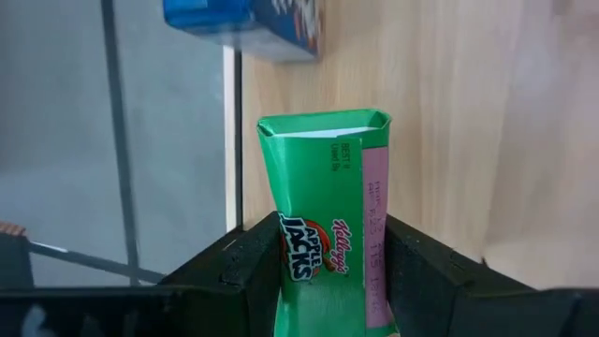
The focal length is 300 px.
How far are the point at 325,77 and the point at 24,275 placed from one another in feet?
8.148

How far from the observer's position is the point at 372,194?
0.269 ft

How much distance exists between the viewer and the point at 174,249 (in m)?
1.452

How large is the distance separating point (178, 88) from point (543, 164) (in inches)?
51.20

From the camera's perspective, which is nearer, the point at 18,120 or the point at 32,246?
the point at 18,120

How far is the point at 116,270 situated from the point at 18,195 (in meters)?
0.757

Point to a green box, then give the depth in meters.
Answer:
(329,244), 0.083 meters

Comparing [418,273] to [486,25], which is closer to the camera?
[418,273]

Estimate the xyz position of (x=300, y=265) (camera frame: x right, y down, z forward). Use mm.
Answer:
(0, 26, 84)

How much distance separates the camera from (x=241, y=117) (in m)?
0.279

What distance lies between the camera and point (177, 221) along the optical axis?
1.412 metres

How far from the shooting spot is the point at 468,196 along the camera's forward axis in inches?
8.48

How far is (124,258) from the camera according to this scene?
1576mm

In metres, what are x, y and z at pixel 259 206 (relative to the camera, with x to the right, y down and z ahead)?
(-0.037, 0.031, 0.266)

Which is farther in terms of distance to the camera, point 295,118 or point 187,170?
point 187,170

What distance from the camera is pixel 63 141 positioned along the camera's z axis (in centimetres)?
154.5

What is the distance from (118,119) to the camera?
1.406m

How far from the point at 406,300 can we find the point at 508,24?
19.7 cm
